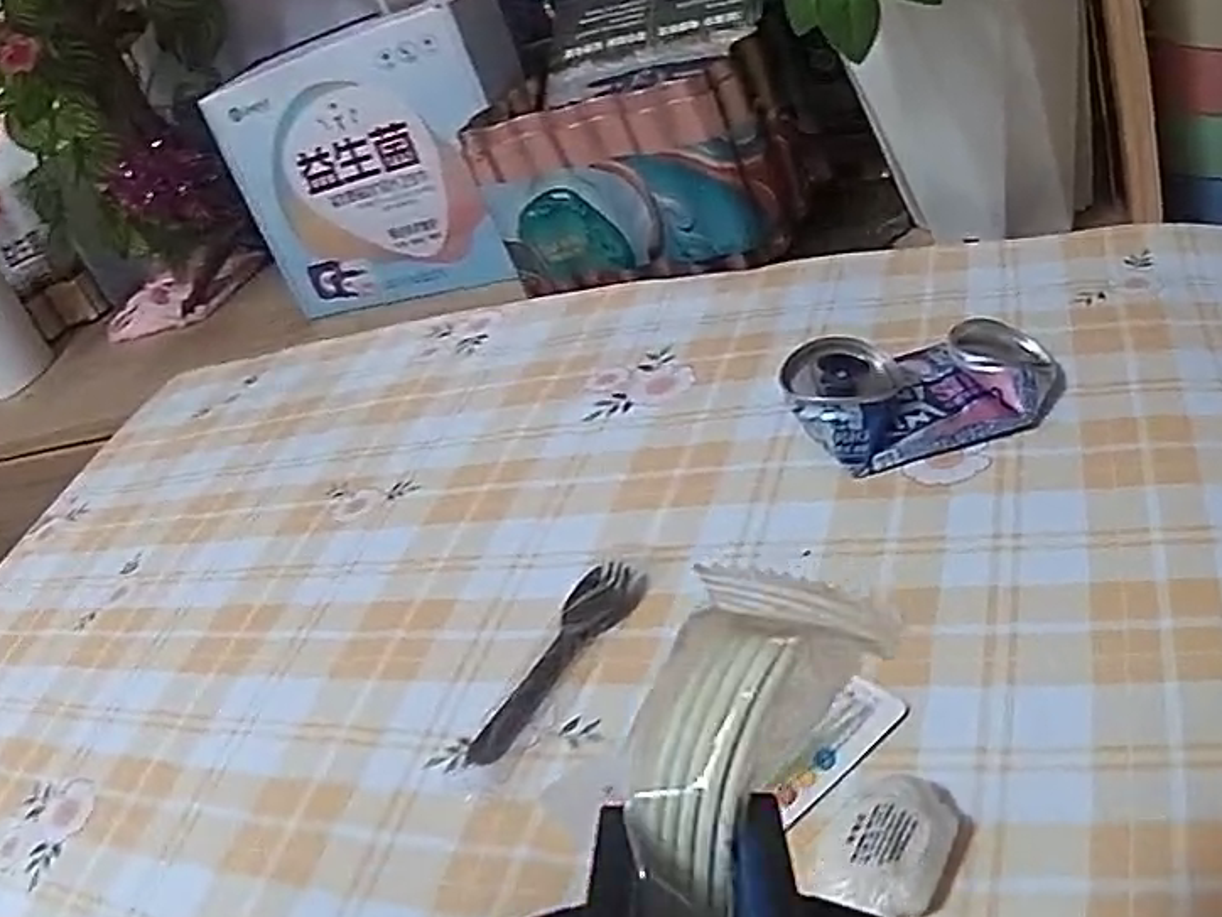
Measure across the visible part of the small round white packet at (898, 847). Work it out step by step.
Real span ≈ 3.8 cm
Endpoints: (832, 824), (951, 867)
Apparent span = √((951 − 832)² + (867 − 824)²) = 127 px
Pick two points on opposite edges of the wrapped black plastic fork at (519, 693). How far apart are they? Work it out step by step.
Real span ≈ 11.4 cm
Endpoints: (451, 772), (634, 564)
Apparent span = √((634 − 451)² + (772 − 564)²) = 277 px
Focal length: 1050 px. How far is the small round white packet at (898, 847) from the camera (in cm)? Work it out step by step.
Distance = focal length × real span ÷ apparent span = 1050 × 3.8 ÷ 127 = 31.4 cm
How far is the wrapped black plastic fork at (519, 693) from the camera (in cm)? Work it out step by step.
Distance = focal length × real span ÷ apparent span = 1050 × 11.4 ÷ 277 = 43.2 cm
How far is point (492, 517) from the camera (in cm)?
50.1
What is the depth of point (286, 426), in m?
0.664
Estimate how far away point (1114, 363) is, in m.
0.456
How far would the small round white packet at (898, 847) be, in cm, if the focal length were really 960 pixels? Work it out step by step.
Distance = focal length × real span ÷ apparent span = 960 × 3.8 ÷ 127 = 28.7 cm
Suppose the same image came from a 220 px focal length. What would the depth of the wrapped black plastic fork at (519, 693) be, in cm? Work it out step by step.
Distance = focal length × real span ÷ apparent span = 220 × 11.4 ÷ 277 = 9.1 cm
